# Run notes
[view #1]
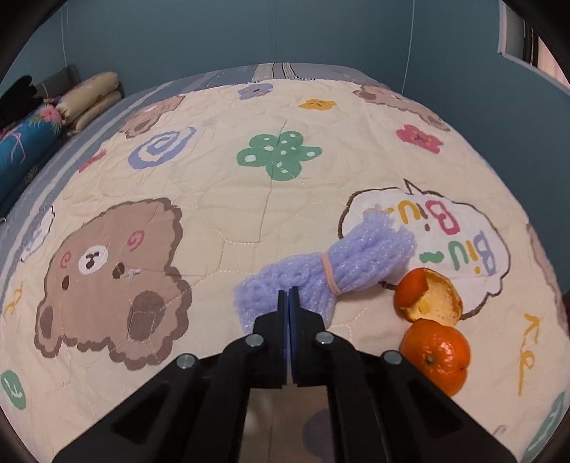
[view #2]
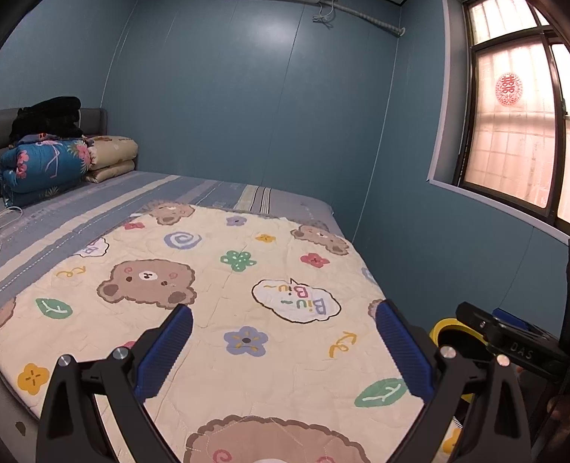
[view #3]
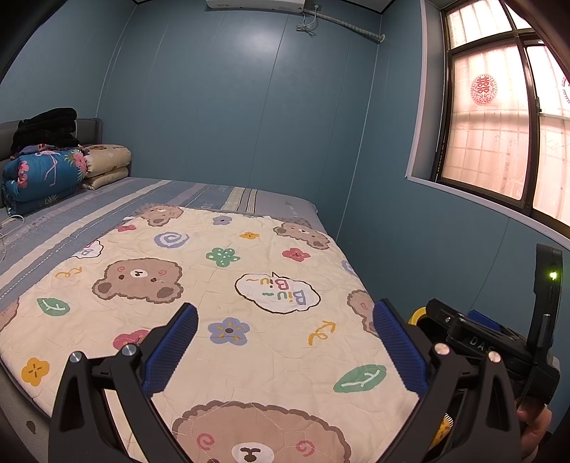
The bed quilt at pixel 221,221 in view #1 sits 185mm from the camera.
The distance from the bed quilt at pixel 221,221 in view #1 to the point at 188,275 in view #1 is 56mm.
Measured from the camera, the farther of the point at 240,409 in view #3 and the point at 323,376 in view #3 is the point at 323,376 in view #3.
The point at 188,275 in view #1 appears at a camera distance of 155mm.
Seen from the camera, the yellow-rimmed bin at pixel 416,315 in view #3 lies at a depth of 431mm.
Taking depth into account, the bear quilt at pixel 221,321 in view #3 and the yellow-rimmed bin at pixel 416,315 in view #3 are 436mm apart.
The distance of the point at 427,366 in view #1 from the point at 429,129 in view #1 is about 370mm.
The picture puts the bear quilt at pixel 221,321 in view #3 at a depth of 391mm.
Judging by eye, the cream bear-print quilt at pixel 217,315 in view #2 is 407mm from the camera.
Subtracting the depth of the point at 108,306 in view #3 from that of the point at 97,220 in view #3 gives 386mm.
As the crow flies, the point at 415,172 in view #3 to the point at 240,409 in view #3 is 1223mm.
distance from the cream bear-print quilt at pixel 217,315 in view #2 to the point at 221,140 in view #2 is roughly 1634mm
